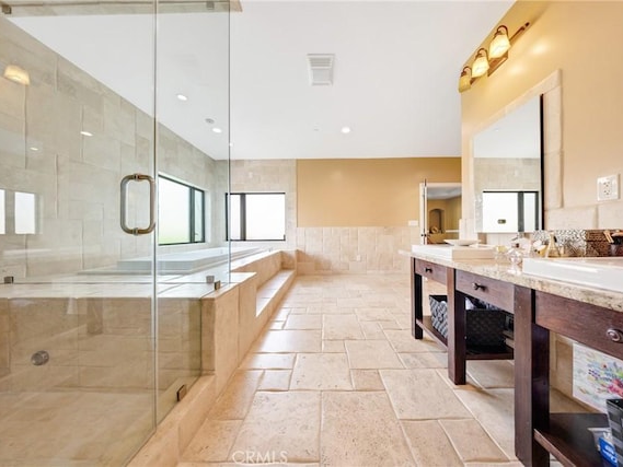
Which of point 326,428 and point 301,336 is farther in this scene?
point 301,336

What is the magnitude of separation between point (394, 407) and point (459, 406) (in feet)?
1.11

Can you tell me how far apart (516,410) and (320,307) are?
6.99ft

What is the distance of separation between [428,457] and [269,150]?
15.9 feet

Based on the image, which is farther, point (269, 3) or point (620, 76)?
point (269, 3)

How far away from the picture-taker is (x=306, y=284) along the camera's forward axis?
4.22m

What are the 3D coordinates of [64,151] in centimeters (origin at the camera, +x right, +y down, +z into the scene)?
(-174, -58, 181)

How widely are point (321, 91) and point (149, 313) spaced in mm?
2817

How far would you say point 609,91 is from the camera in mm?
1060

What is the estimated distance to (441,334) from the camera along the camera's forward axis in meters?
1.67

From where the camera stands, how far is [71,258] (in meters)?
1.87

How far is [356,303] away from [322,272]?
7.08ft

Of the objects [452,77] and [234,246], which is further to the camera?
[234,246]

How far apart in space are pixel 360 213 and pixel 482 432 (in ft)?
14.2

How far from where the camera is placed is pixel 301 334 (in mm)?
2165

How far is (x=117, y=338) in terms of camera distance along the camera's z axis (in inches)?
54.1

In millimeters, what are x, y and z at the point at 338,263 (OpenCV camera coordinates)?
(615, 639, 5177)

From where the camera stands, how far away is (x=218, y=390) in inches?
54.0

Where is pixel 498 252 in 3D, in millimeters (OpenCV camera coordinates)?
(1095, 109, 1352)

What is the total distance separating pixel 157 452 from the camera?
3.05ft

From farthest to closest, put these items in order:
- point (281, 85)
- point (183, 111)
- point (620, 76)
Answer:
point (281, 85) > point (183, 111) > point (620, 76)

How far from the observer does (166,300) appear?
1353mm

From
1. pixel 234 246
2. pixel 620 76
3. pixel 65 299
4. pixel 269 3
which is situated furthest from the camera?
pixel 234 246
